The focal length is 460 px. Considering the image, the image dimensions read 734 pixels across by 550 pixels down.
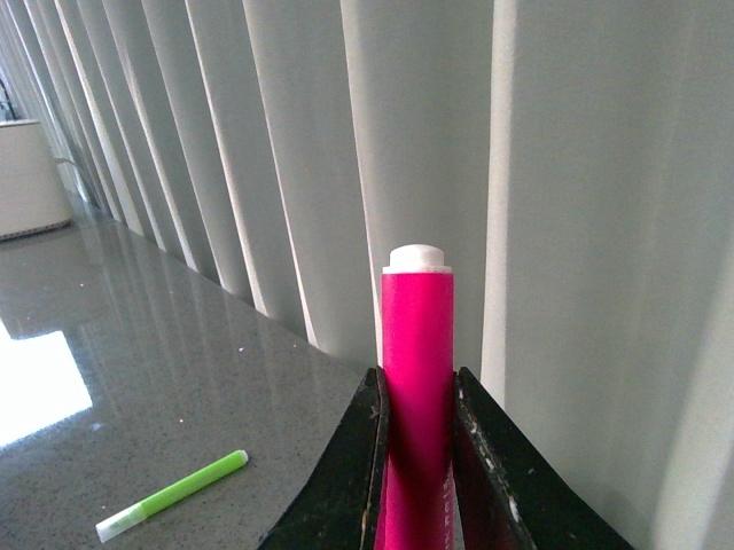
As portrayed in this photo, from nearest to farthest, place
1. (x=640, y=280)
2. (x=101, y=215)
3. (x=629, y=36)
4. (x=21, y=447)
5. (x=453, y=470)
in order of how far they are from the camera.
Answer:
(x=453, y=470)
(x=629, y=36)
(x=640, y=280)
(x=21, y=447)
(x=101, y=215)

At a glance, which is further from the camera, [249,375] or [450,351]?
[249,375]

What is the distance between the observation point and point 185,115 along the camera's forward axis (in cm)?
65.9

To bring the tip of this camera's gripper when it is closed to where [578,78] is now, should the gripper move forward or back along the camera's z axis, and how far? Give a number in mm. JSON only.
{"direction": "forward", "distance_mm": 174}

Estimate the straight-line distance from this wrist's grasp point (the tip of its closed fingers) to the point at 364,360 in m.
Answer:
0.501

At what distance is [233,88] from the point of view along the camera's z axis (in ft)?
1.771

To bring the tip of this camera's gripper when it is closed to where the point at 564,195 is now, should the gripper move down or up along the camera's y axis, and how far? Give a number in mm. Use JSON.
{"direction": "up", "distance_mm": 80}

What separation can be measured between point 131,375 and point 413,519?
1.978 ft

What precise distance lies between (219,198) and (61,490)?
1.418ft

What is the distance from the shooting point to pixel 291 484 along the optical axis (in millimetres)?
426

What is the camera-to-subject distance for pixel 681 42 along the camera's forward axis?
253mm

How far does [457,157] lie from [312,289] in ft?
0.860

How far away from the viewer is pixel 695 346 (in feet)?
0.947

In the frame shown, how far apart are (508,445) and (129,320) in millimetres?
786

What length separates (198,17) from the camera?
1.671 ft

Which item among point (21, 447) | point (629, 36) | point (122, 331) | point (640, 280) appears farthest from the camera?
point (122, 331)

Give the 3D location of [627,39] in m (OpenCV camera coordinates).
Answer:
(0.151, -0.140, 0.262)

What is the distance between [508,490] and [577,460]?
0.404 meters

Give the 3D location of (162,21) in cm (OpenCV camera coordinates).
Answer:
(-27.3, -34.6, 60.2)

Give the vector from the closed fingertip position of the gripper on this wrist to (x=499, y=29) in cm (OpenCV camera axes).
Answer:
(7.1, -17.2, 16.9)

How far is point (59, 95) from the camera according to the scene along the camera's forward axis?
3.716 ft

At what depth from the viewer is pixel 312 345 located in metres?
0.642

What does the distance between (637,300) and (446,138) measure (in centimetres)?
19.7

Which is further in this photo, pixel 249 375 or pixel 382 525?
pixel 249 375

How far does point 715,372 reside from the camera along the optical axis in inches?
10.57

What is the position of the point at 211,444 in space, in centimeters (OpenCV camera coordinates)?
(-16.3, 17.2, 47.6)

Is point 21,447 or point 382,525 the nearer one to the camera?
point 382,525
